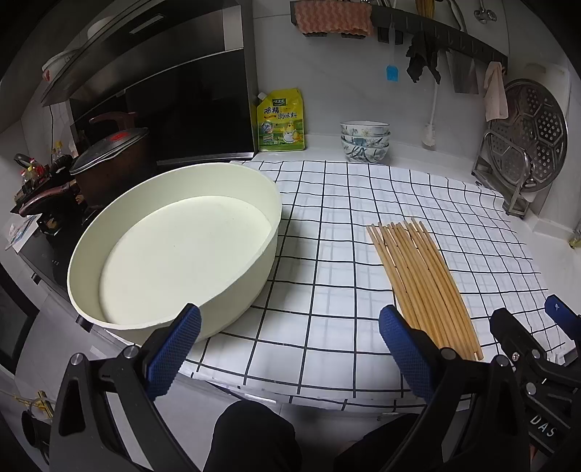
Between the empty cream round basin located at (174, 251) and the spot at (199, 122), the more distant from the lens is the spot at (199, 122).
Measured from the camera, the spot at (238, 74) is 40.5 cm away.
Straight-line distance, the empty cream round basin located at (174, 251) to the spot at (206, 102): 42.9 cm.
The distance from the camera to the spot at (430, 214) is 34.3 cm.
